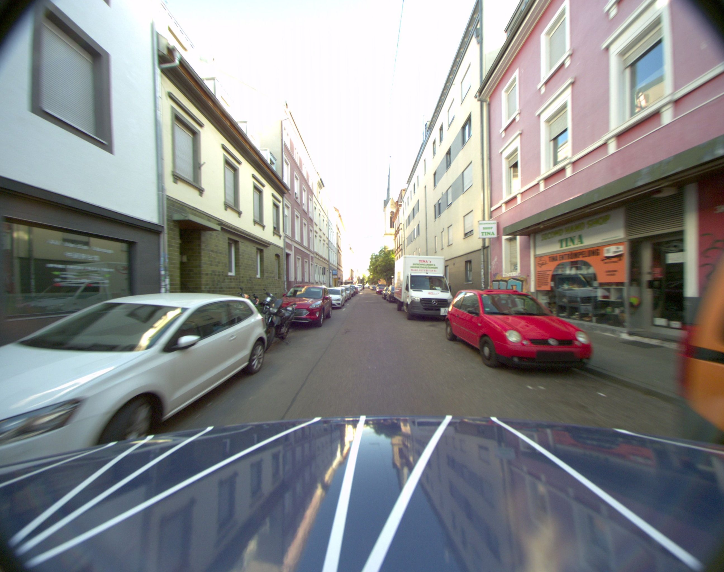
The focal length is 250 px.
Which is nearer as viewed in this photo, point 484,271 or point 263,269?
point 484,271

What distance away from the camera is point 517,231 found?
340 inches

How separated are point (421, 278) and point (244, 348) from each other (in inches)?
368

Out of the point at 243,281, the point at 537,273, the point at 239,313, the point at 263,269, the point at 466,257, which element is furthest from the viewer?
the point at 466,257

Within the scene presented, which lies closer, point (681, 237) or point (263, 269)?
point (681, 237)

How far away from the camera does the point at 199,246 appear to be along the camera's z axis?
8803 mm

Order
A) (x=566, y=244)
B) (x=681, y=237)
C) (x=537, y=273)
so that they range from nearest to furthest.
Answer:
(x=681, y=237), (x=566, y=244), (x=537, y=273)

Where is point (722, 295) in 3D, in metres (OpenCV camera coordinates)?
(2.19, 0.04, 1.55)

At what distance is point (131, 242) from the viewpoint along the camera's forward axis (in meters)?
6.20

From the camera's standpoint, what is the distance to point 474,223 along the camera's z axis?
1445 centimetres

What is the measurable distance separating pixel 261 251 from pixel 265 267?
0.98 meters

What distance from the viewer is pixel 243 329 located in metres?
4.38

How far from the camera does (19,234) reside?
4276mm

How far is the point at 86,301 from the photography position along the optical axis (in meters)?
12.3

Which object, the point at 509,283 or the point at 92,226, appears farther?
the point at 509,283

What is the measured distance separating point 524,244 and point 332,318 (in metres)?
9.30

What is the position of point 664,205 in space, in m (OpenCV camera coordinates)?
(6.16, -1.70, 5.20)

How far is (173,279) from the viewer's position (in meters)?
7.55

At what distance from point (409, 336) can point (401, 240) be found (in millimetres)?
38057

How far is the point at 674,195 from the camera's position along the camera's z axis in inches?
192

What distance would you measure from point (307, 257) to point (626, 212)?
70.9ft

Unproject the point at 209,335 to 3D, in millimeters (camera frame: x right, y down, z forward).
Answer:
(-2099, 630, 3463)

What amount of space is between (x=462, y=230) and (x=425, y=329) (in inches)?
375
